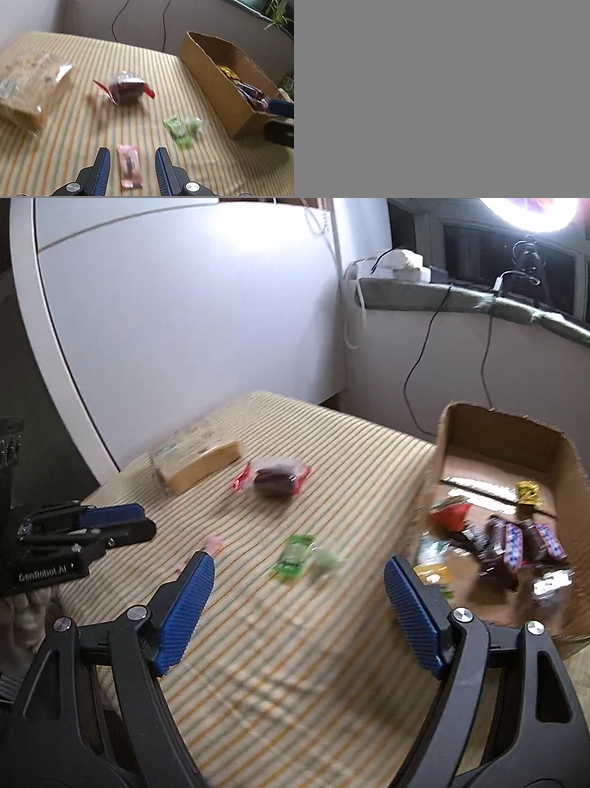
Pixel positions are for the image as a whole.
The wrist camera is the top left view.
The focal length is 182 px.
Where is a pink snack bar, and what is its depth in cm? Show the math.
Location: (129, 169)
Opposite edges: (120, 167), (140, 165)
Apparent size = sqrt((140 - 120)**2 + (167 - 165)**2) = 20 px
True size ~ 2.1 cm
Distance from the camera = focal length * true size / apparent size = 182 * 2.1 / 20 = 19.1 cm
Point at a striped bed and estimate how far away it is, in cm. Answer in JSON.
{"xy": [47, 175], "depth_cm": 15.2}
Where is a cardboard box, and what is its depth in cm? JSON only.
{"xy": [210, 74], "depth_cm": 29.8}
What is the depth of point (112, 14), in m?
0.60
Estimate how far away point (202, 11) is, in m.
0.59
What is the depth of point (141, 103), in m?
0.26
